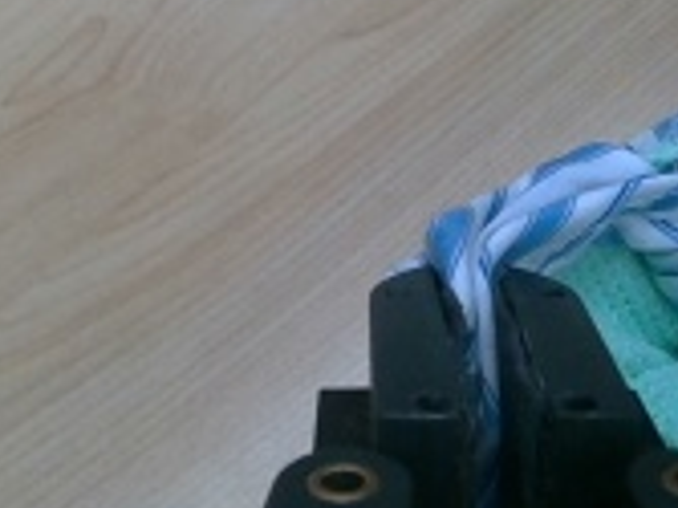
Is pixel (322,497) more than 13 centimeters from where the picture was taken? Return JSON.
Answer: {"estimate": false}
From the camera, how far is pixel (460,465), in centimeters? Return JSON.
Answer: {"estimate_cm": 7.4}
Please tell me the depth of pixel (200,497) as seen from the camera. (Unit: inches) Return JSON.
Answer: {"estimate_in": 7.5}
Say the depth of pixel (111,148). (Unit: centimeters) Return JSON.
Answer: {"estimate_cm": 22.9}
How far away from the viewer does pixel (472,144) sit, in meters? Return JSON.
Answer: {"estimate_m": 0.226}
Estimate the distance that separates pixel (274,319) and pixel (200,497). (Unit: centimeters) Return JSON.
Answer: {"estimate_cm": 4.4}
